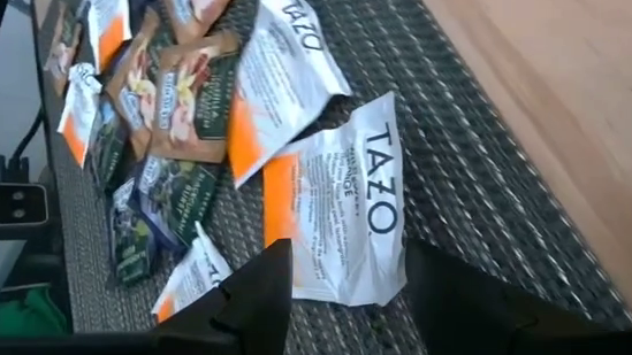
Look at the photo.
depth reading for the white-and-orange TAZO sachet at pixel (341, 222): 14.0 centimetres
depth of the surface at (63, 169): 37.2 centimetres
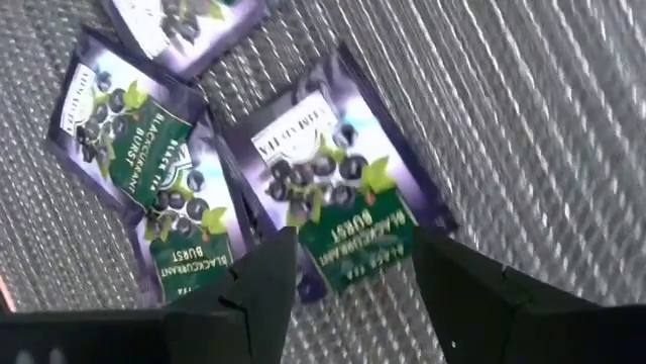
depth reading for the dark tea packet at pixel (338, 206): 12.9 centimetres
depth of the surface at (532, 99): 10.6 centimetres
